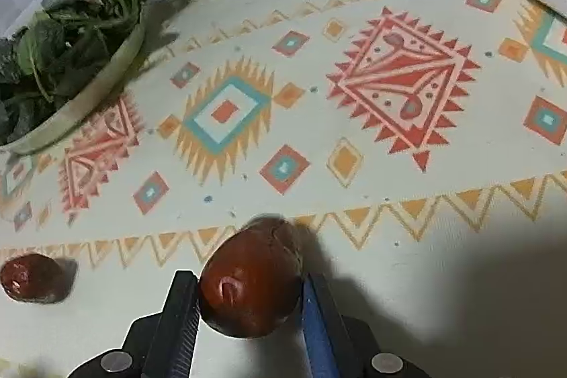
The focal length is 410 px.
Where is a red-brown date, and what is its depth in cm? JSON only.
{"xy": [250, 286], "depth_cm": 10.8}
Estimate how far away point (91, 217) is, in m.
0.213
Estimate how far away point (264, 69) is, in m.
0.221
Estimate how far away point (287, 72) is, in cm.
21.2
